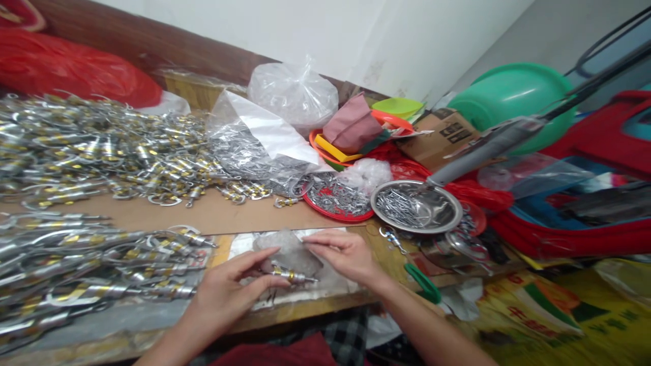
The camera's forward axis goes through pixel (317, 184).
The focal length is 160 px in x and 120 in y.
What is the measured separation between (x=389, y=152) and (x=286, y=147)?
14.12 inches

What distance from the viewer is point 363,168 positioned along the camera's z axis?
1.678 feet

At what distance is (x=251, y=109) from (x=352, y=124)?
26.1 centimetres

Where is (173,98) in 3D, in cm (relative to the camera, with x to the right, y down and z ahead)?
(-49.0, -39.0, 55.1)

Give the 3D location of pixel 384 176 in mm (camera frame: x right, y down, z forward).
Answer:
(209, -35, 502)

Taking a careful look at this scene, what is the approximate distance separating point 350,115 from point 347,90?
31.1cm

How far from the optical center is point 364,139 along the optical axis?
0.440 meters

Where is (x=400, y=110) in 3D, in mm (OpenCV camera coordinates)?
(331, -392, 644)

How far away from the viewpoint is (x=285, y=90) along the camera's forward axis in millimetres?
438

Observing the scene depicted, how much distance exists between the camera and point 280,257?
0.822 ft

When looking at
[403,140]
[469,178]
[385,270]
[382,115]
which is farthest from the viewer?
[469,178]

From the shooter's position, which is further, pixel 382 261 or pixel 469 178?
pixel 469 178

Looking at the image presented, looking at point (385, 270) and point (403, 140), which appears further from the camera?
point (403, 140)

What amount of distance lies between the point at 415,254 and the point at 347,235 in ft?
0.922

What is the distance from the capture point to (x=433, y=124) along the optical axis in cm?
46.0

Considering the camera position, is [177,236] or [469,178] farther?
[469,178]

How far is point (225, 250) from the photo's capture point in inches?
11.21

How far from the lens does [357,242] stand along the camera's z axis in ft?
0.712

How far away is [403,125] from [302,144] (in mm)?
312

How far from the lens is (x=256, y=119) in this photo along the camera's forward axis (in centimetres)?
41.3

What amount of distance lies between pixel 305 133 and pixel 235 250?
19.07 inches

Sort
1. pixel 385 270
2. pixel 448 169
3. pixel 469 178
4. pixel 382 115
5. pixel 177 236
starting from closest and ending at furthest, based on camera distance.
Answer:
pixel 177 236
pixel 448 169
pixel 385 270
pixel 382 115
pixel 469 178

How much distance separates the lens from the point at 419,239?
16.56 inches
